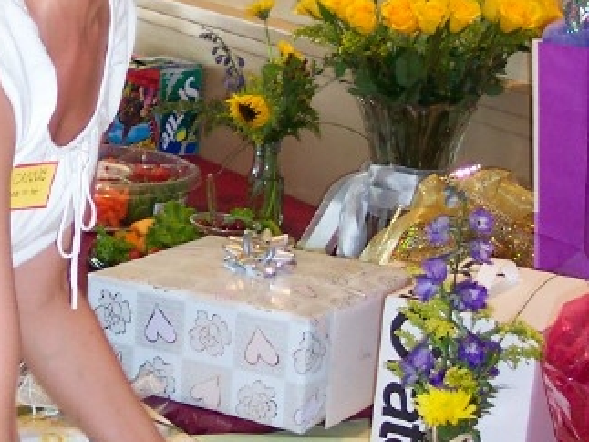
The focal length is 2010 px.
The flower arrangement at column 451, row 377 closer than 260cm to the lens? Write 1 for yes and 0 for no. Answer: 1
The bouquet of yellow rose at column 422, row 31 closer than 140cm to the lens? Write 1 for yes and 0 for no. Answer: 0
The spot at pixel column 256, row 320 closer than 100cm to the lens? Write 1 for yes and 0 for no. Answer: 0
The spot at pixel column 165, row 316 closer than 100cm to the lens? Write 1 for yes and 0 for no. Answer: 0
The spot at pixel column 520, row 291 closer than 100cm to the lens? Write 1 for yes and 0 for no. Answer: 0
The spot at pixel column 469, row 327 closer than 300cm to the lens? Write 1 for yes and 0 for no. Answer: 1
